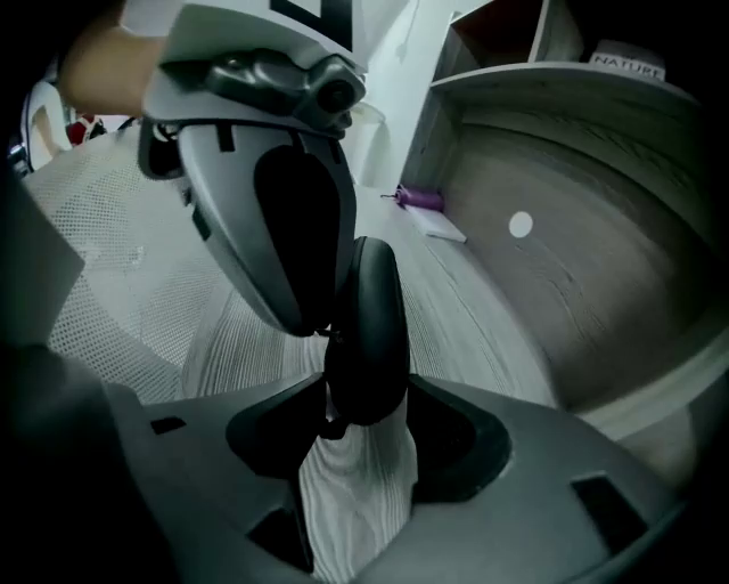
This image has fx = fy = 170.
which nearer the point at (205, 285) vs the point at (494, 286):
the point at (205, 285)
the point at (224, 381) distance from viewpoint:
10.2 cm
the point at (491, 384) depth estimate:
14.7 cm
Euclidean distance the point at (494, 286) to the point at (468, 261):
7.3 cm
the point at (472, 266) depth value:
31.3 cm
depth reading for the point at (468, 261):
32.3 cm
